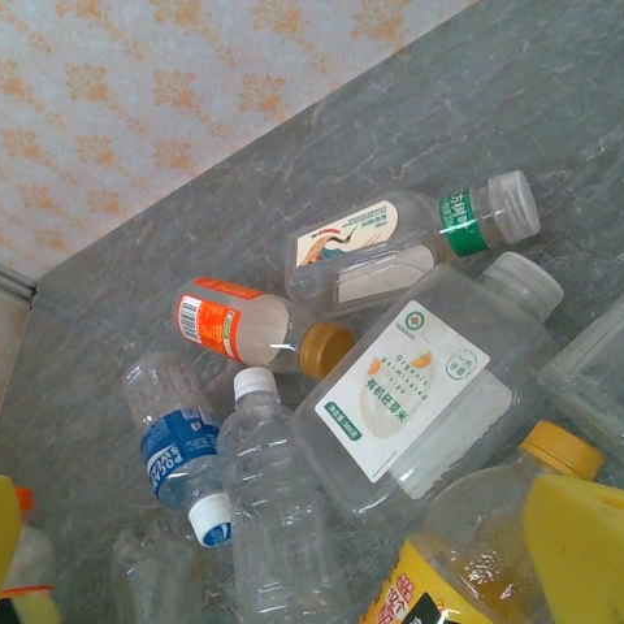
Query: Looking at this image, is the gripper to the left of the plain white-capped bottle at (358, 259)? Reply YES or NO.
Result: YES.
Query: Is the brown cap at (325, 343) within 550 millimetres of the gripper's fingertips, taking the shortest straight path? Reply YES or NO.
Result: YES.
